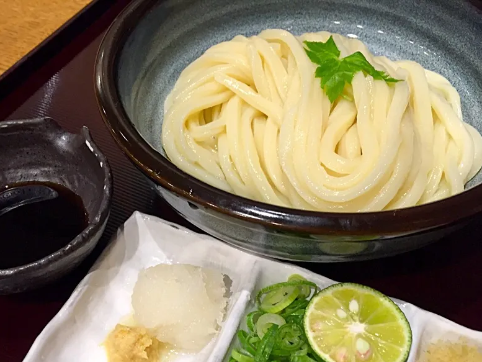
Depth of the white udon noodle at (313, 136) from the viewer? 28.1 cm
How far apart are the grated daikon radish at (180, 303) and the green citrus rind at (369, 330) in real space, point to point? 6.8 cm
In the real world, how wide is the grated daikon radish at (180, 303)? 3.4 cm
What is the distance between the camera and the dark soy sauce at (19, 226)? 29.3 cm
